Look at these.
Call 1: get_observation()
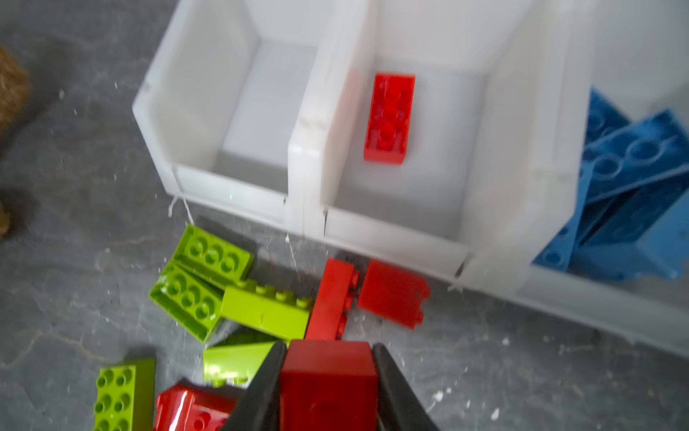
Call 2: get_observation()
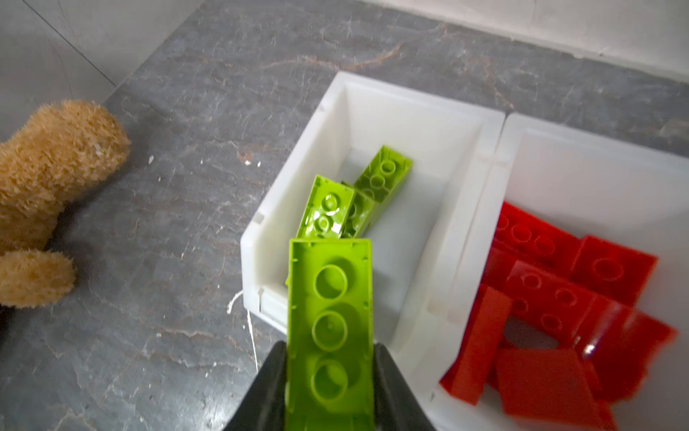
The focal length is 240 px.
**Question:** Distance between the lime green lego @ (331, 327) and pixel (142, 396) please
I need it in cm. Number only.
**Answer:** 22.5

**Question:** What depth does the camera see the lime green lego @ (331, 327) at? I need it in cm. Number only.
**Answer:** 8.7

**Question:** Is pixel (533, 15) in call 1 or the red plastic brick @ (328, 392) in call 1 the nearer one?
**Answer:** red plastic brick @ (328, 392) in call 1

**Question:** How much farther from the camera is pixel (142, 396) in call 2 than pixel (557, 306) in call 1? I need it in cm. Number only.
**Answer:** 6.4

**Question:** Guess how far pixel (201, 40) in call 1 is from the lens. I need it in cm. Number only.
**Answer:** 17.7

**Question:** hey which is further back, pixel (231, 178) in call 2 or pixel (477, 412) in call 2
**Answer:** pixel (231, 178) in call 2

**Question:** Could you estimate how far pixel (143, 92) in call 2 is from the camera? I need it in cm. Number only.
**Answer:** 34.4

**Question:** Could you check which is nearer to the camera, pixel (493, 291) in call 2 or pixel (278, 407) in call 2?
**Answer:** pixel (278, 407) in call 2

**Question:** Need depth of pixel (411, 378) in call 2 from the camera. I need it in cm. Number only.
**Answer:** 12.7

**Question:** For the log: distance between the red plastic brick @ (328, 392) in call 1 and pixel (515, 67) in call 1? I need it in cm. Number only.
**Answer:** 20.1

